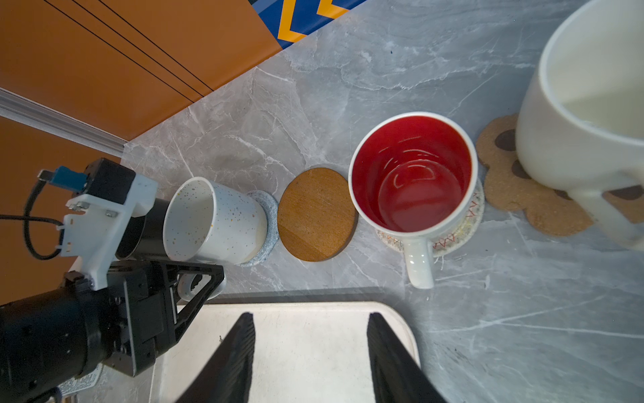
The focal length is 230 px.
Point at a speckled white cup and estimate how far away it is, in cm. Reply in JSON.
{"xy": [212, 223], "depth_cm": 22.5}
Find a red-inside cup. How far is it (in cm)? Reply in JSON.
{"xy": [411, 175], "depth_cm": 22.5}
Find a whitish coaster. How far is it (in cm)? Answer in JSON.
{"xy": [456, 237], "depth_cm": 20.1}
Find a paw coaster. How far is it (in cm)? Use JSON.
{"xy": [505, 188], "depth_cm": 19.3}
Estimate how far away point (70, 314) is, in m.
0.144
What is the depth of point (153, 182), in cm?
20.2
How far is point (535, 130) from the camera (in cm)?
13.2
